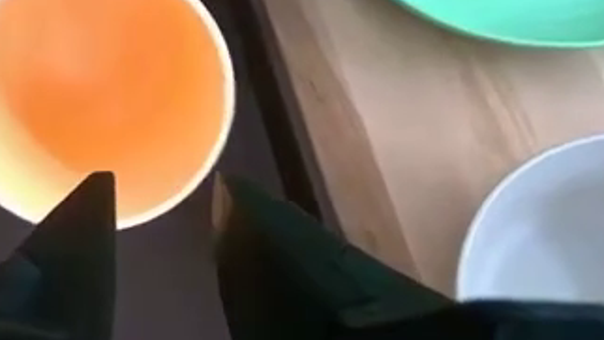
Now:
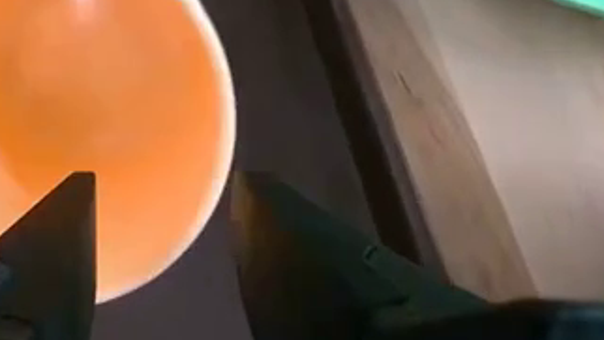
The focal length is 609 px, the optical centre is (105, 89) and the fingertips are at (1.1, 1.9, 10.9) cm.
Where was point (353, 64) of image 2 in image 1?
[274, 70]
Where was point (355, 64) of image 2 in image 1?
[275, 70]
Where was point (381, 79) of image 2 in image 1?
[295, 82]
